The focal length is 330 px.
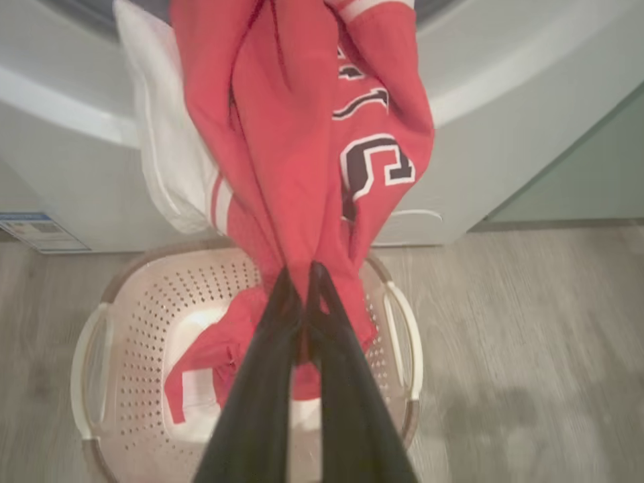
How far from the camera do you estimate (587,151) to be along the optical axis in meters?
0.359

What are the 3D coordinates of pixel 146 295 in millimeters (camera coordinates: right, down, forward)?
(-209, 64, 384)

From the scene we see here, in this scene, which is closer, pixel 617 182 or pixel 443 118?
pixel 443 118

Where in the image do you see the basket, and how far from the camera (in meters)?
[88, 349], 0.297 meters

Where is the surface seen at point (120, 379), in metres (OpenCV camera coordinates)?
(-0.212, 0.145, 0.331)

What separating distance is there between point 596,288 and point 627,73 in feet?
1.549

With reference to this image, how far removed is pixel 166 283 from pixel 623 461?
2.277 ft

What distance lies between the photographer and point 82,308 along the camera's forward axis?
0.464 meters

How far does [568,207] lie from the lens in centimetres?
48.3

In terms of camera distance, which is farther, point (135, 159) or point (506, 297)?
point (506, 297)

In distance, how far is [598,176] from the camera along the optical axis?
1.348 ft

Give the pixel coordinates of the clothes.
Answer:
[296, 154]

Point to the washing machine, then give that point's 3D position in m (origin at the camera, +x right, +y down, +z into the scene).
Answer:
(490, 133), at (0.152, -0.097, 0.299)

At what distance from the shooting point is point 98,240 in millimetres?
431

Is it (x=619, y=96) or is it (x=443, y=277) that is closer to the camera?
(x=619, y=96)

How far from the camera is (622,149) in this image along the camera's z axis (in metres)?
0.362

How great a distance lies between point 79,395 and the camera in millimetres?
273

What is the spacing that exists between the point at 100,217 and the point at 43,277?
21.3 centimetres

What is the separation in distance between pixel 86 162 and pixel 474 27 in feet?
1.081

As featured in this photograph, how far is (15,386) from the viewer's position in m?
0.410
